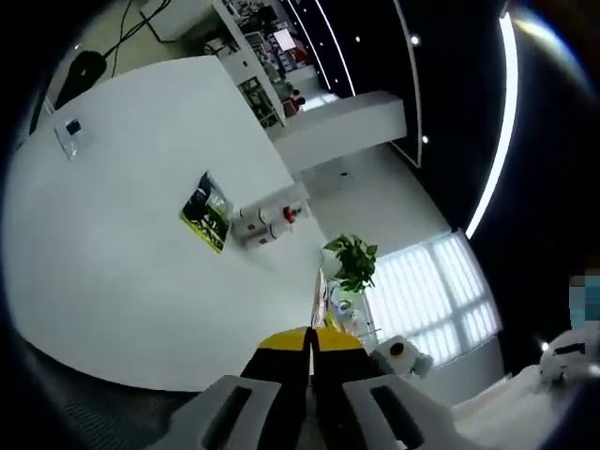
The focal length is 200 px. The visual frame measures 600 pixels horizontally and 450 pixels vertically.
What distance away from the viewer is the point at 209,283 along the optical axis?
11.81 inches

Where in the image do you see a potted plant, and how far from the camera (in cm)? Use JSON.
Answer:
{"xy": [352, 262], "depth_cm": 118.1}

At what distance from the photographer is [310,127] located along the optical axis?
98.21 inches

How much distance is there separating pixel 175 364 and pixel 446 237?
3.233m

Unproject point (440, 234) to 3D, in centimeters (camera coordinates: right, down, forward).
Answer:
(194.9, -4.0, 248.7)

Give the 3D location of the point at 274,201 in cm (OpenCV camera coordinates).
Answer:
(-7.4, -7.7, 41.2)

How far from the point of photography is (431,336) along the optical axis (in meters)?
1.946

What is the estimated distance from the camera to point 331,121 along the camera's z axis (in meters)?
2.456

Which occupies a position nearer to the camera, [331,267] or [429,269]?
[331,267]

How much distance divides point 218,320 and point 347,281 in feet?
3.857

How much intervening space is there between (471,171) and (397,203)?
4.427 ft

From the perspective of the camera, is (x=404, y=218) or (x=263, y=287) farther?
(x=404, y=218)

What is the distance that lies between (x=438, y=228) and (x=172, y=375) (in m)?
3.208

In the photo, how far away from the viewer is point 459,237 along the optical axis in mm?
2391

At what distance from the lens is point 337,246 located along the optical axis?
1377 millimetres

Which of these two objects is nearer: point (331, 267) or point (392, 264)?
point (331, 267)

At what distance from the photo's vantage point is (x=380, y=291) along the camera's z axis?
248.7cm

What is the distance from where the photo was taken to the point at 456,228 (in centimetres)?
243.1

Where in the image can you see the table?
(122, 272)
